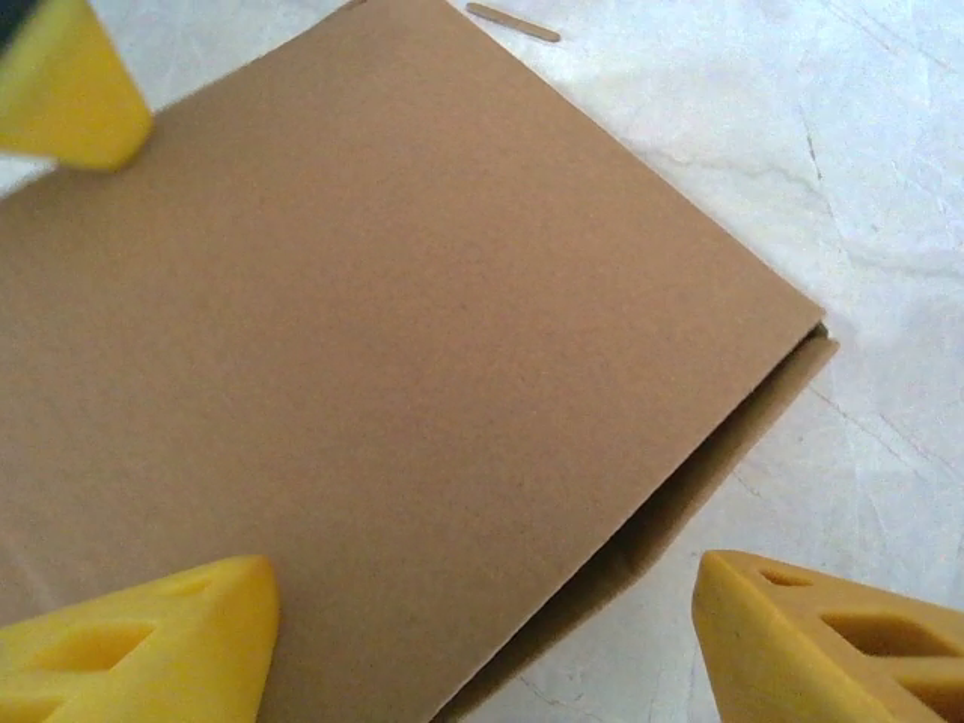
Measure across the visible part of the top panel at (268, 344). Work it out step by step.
Physical span ≈ 16.5 cm
Edge pixels: (67, 171), (583, 615)
Span in the image = √((583 - 67)² + (615 - 171)²) = 681 px
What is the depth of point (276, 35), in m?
0.234
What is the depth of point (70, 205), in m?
0.125
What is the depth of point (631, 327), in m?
0.118
